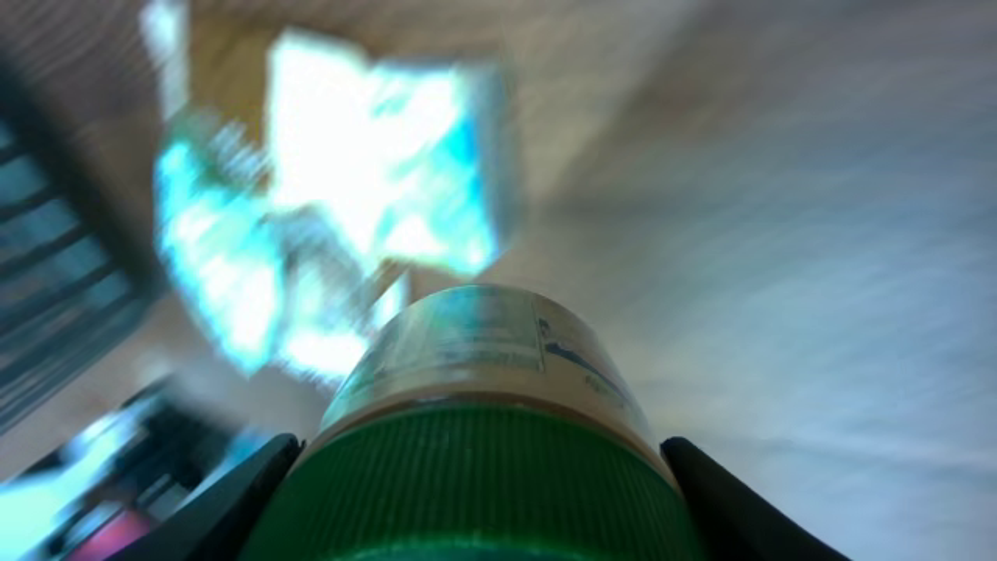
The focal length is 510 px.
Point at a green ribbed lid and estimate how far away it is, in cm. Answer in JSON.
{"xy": [458, 480], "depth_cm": 5.9}
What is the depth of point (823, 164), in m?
0.14
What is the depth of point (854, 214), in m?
0.14
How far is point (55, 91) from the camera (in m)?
0.39
